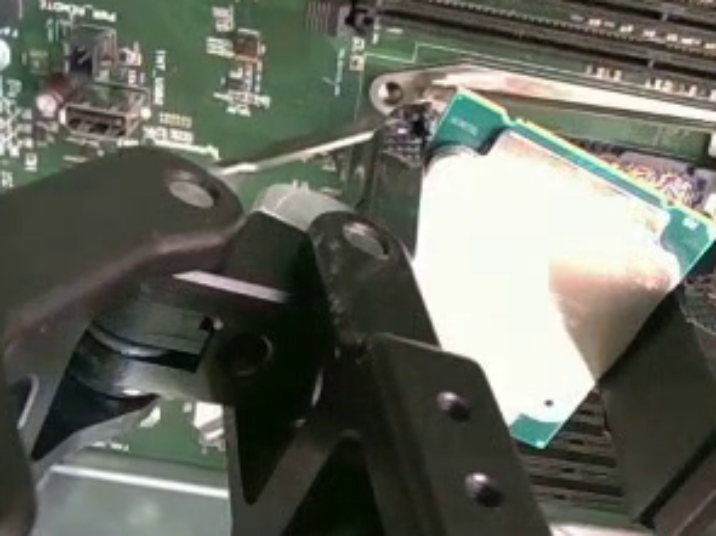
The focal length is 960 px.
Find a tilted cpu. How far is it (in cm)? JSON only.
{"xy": [547, 280], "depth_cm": 14.1}
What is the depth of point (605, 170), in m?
0.14
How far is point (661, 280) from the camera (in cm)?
14.4
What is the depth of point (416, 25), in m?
0.20
